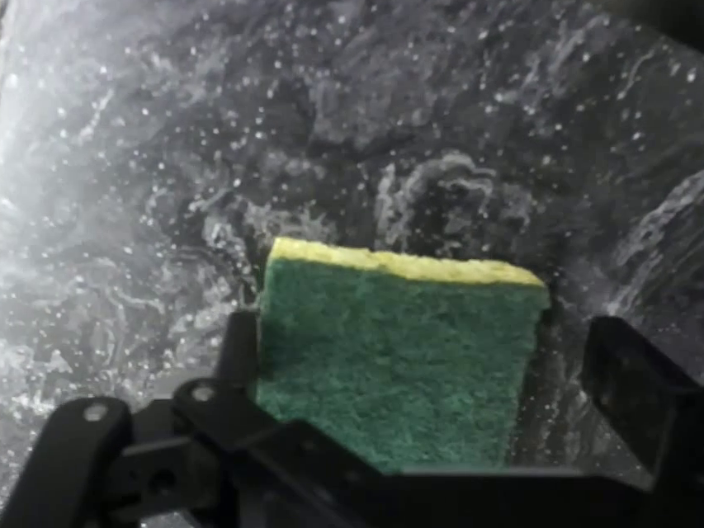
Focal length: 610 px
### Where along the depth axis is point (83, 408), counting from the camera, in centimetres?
10.2 centimetres

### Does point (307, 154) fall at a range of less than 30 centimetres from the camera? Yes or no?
Yes

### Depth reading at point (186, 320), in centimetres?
16.8 centimetres

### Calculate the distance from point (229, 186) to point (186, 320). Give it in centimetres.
4.2 centimetres

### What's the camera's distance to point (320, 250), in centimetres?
15.7 centimetres

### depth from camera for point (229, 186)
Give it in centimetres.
15.3 centimetres

